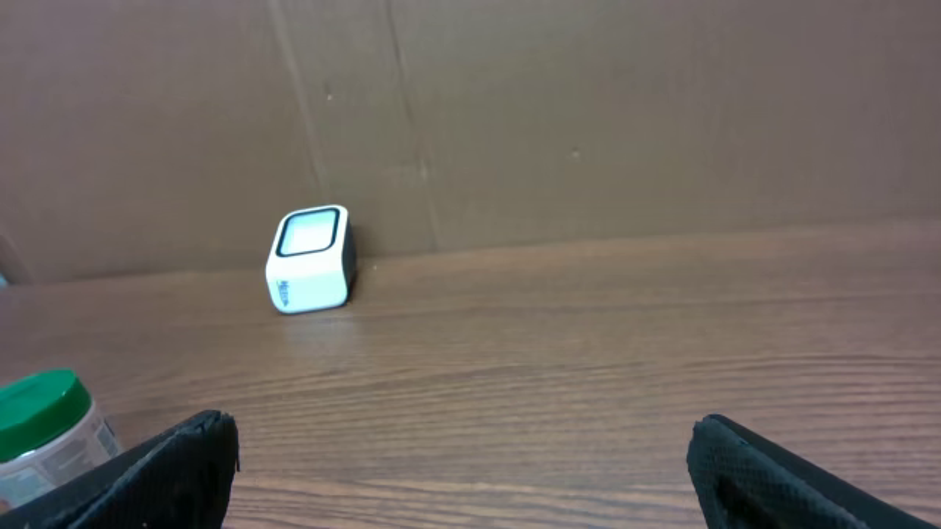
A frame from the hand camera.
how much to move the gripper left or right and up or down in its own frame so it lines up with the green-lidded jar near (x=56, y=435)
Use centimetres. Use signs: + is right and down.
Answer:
(-27.5, 16.6)
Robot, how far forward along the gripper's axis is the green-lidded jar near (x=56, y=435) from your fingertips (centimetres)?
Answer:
16.6
